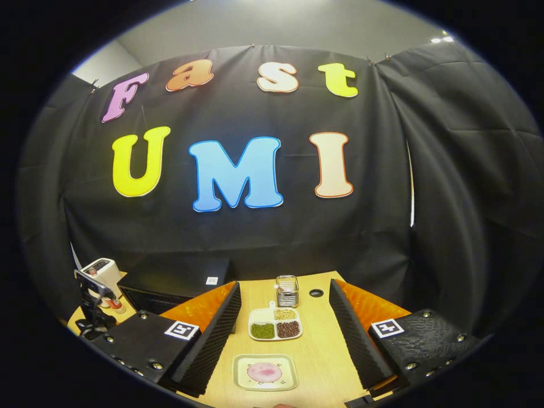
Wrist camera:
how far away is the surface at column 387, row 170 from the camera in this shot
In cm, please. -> 67.0 cm
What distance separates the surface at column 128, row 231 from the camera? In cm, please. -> 61.8 cm
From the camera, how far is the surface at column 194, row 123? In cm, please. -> 61.2 cm
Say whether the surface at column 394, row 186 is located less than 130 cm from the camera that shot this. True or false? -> True
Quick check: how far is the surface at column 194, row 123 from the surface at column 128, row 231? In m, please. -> 0.600 m
